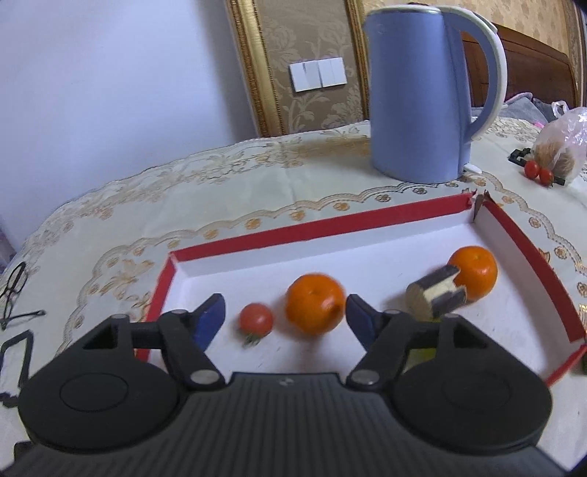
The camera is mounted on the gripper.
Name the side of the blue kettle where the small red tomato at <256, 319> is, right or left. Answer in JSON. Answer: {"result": "left"}
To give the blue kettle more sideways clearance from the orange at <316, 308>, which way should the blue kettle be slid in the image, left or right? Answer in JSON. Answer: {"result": "right"}
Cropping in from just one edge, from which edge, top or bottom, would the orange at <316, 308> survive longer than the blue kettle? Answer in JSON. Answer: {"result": "top"}
